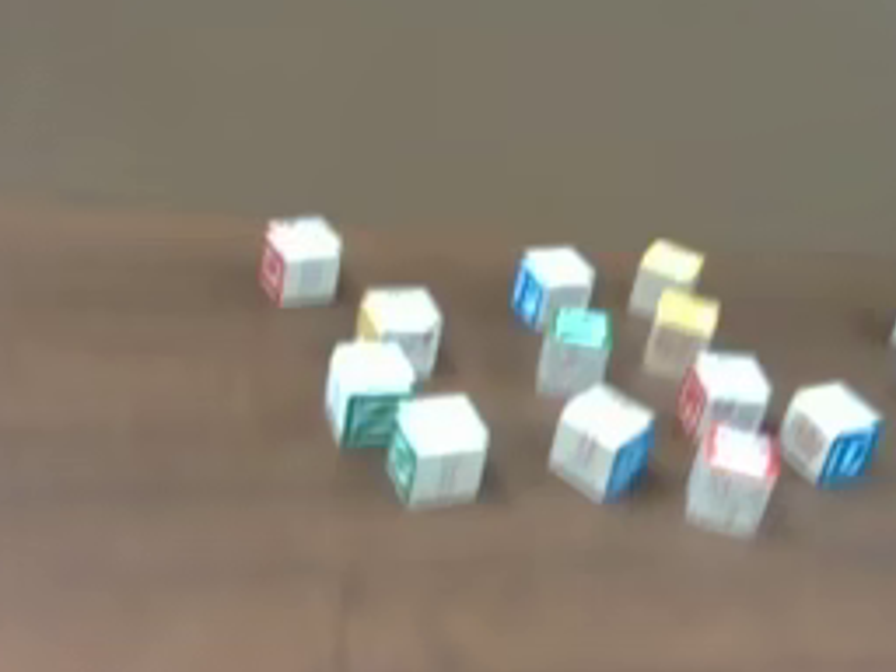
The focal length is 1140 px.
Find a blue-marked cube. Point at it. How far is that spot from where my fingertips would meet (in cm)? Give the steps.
Where the fingertips would meet: at (499, 613), depth ≈ 9.5 cm
Blue-marked cube: at (831, 432), depth ≈ 51.1 cm
Forward = object depth - fingertip depth = 51.1 - 9.5 = 41.6 cm
Right of the fingertips ≈ 14.5 cm
Down from the fingertips ≈ 6.5 cm
Total distance = √(forward² + right² + down²) = √(41.6² + 14.5² + 6.5²) = 44.5 cm
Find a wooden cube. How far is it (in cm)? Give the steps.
Location: (603, 435)
Edge pixels: (578, 489), (624, 398)
Size in the image = √((624 - 578)² + (489 - 398)²) = 102 px
True size ≈ 4.3 cm
Distance from the camera = focal length × true size / size in the image = 1140 × 4.3 / 102 = 48.1 cm
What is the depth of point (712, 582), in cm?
44.7
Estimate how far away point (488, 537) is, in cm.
44.6
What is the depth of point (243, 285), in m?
0.579
